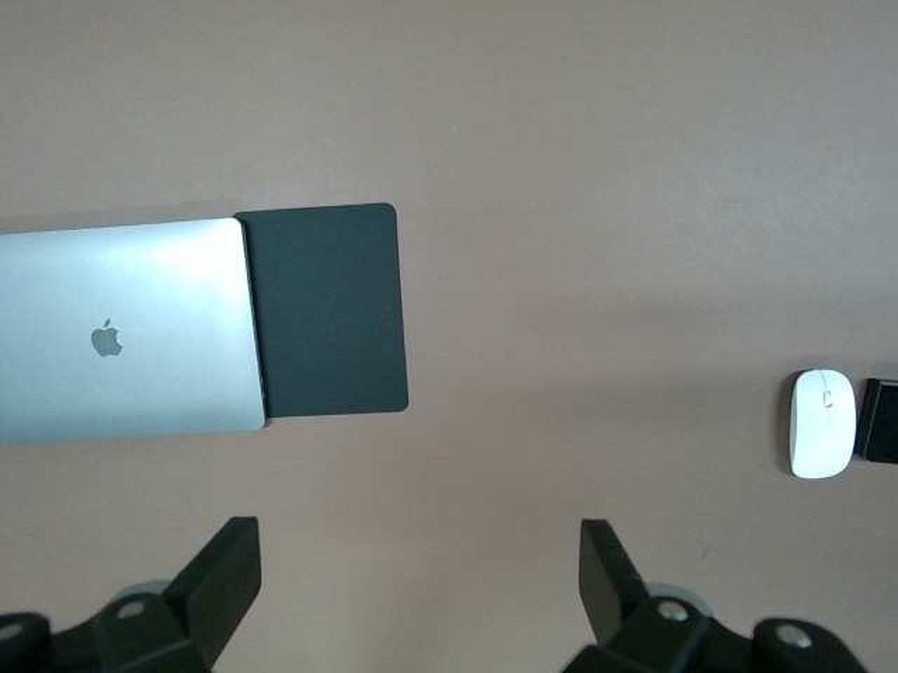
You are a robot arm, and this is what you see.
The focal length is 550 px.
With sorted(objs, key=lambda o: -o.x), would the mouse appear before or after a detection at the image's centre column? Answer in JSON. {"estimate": "before"}
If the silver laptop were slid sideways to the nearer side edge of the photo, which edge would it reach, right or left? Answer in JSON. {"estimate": "left"}
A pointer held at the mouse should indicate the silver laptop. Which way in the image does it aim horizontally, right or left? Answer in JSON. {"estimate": "left"}
